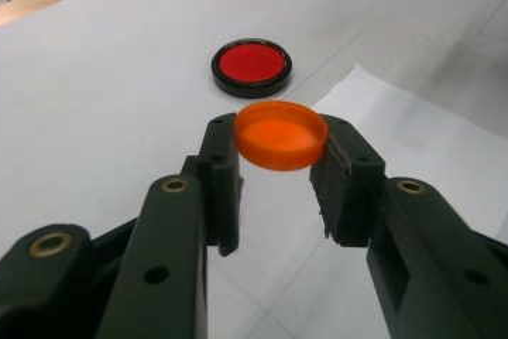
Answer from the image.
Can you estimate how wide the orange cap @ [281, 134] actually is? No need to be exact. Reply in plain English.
1 inch wide.
